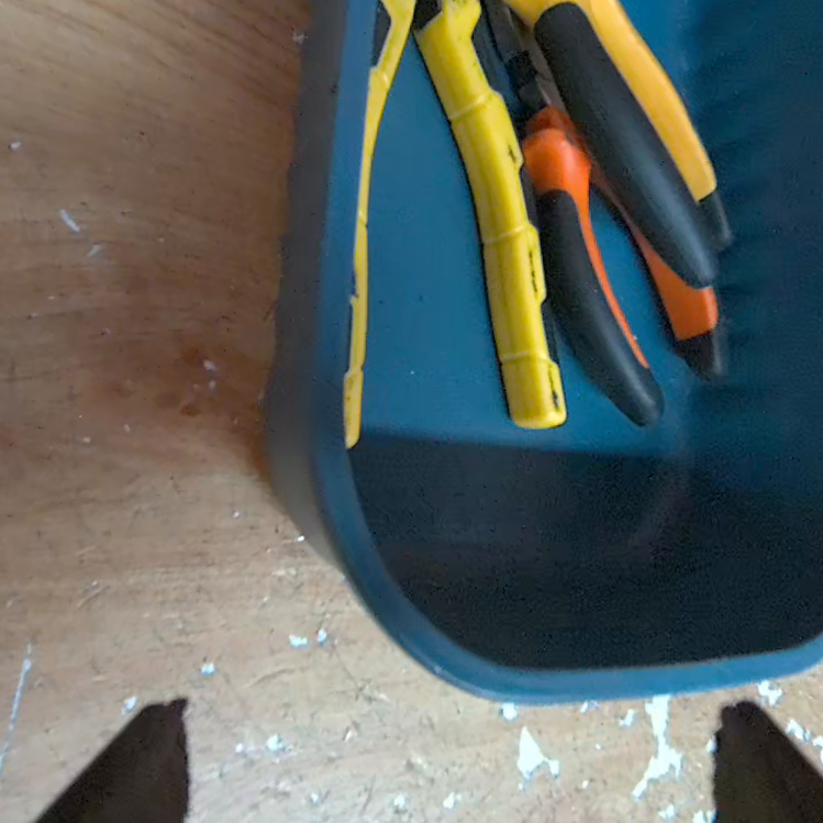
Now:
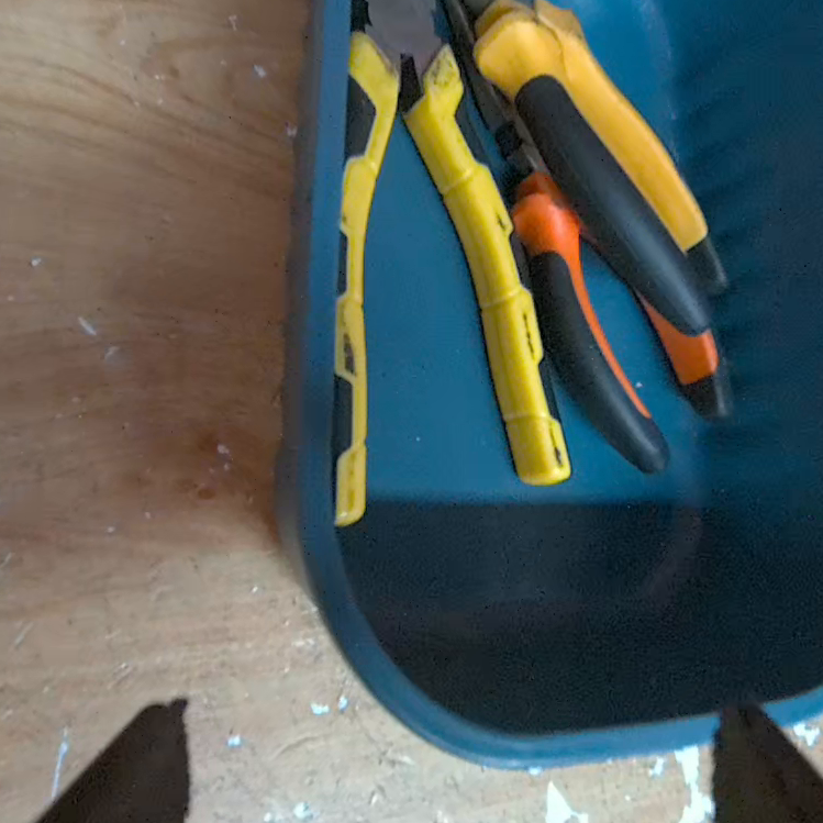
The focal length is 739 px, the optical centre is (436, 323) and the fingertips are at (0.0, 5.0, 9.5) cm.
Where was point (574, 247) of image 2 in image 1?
[584, 187]
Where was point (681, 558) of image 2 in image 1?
[669, 514]
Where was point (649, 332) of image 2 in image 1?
[648, 284]
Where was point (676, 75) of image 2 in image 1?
[690, 25]
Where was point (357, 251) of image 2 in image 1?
[366, 168]
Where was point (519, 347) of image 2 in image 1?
[522, 285]
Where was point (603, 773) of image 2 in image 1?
[576, 720]
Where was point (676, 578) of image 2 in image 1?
[662, 532]
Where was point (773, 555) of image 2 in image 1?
[758, 518]
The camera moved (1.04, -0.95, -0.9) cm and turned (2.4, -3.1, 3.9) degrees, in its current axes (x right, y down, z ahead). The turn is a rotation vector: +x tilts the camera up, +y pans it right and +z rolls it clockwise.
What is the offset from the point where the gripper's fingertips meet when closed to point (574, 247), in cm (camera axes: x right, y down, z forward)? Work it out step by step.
Match in image 1: (584, 187)
Lens distortion: small
With the camera's turn undone = (584, 187) rotated by (-2.4, 3.1, -3.9) degrees = (616, 206)
Disparity in x = 616 - 574 = 42 px
Pixels from centre = 616 - 436 = 180 px
Depth = (focal length * move right - pixels from centre * move ahead) / disparity = (739 * 1.04 - 180 * (-0.9)) / 42 = (768.56 - (-162)) / 42 = 930.56 / 42 = 22.2 cm
Right of the camera ~ 4.2 cm
Down from the camera ~ -2.1 cm
Offset = (right, down, depth) - fingertips = (4.2, -2.1, 22.2) - (0.0, 5.0, 9.5) = (4.2, -7.1, 12.7) cm
Would the fingertips close on that exact spot? no
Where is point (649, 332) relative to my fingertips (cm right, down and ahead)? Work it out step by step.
Match in image 1: (648, 284)
Lens distortion: small
With the camera's turn undone = (648, 284) rotated by (-2.4, 3.1, -3.9) degrees = (689, 299)
Disparity in x = 689 - 649 = 40 px
Pixels from centre = 689 - 436 = 253 px
Depth = (focal length * move right - pixels from centre * move ahead) / disparity = (739 * 1.04 - 253 * (-0.9)) / 40 = (768.56 - (-227.7)) / 40 = 996.26 / 40 = 24.9 cm
Right of the camera = (x - centre x) * depth / focal length = (649 - 436) * 24.9 / 739 = 7.2 cm
Down from the camera = (y - centre y) * depth / focal length = (332 - 323) * 24.9 / 739 = 0.3 cm
Offset = (right, down, depth) - fingertips = (7.2, 0.3, 24.9) - (0.0, 5.0, 9.5) = (7.2, -4.7, 15.4) cm
Would the fingertips close on that exact spot? no
